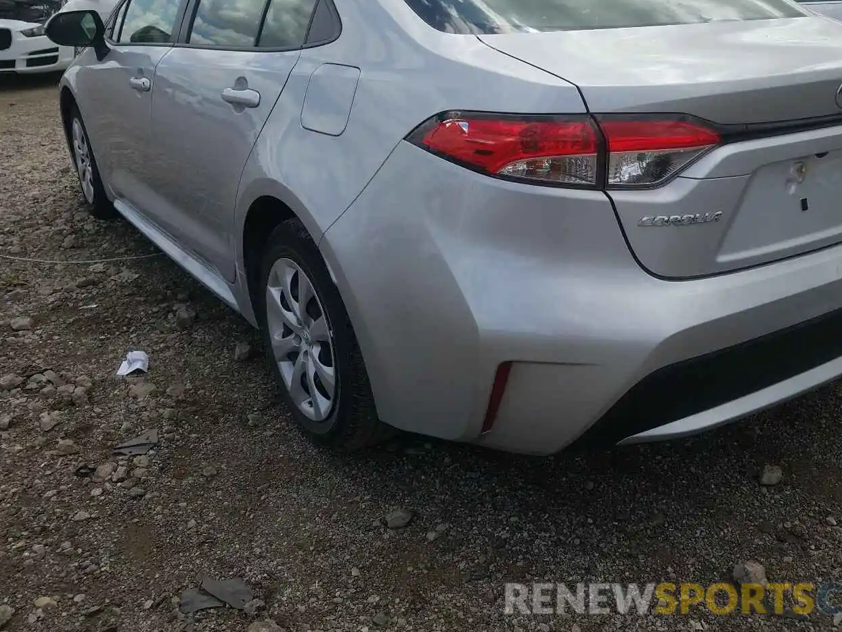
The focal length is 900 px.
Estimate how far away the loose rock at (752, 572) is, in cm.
217.4
